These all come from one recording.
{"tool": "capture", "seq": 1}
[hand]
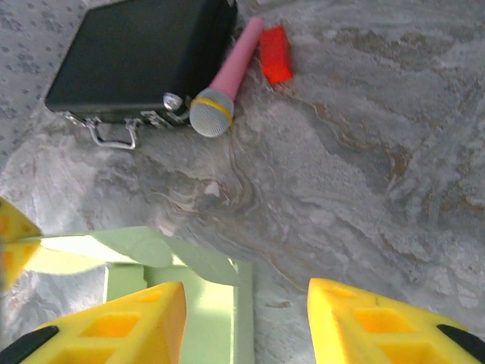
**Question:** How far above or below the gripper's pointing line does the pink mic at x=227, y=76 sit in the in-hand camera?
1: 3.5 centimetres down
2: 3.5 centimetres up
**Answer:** 2

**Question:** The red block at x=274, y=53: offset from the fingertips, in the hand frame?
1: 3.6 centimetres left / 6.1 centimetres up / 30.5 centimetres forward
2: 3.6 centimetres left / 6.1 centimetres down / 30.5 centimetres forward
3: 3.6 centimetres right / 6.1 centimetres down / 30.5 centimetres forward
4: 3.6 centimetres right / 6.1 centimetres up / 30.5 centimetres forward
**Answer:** 4

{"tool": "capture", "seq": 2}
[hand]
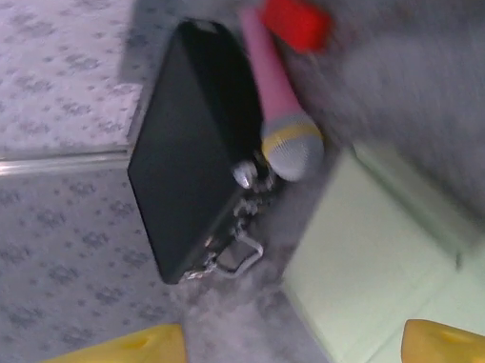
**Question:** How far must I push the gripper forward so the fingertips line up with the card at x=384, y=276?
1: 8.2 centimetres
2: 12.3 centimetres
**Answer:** 2

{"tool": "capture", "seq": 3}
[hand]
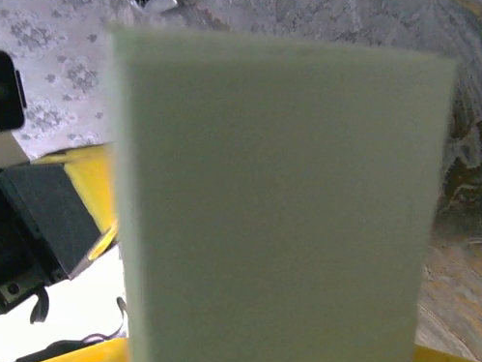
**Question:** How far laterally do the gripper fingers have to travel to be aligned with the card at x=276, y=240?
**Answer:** 0.4 centimetres right.

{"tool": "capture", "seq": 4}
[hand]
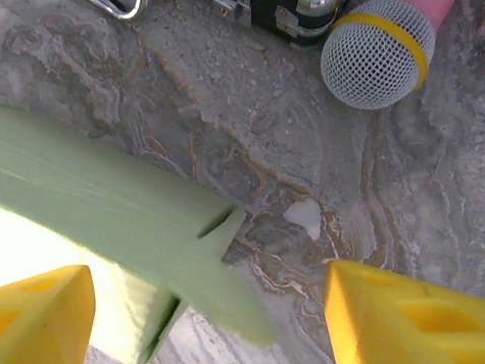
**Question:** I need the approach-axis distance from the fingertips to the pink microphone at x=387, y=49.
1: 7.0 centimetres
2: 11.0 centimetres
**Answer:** 2

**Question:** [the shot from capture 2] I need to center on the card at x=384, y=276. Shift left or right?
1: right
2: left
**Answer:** 1

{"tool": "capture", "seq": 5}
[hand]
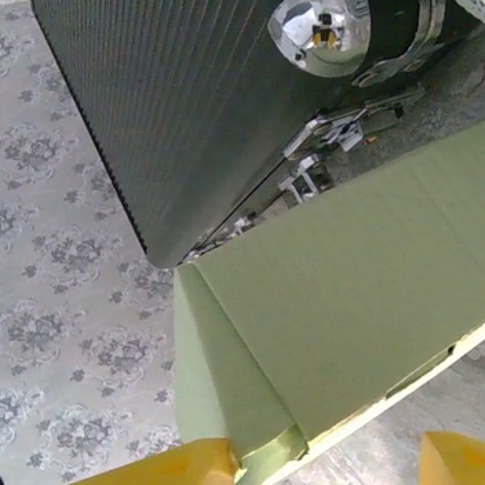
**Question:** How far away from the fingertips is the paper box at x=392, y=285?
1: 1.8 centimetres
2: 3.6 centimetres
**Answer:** 2

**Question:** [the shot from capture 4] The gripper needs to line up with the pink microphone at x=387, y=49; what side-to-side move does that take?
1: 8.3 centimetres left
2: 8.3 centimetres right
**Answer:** 2

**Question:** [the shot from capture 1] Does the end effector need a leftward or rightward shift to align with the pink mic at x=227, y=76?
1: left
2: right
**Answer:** 1

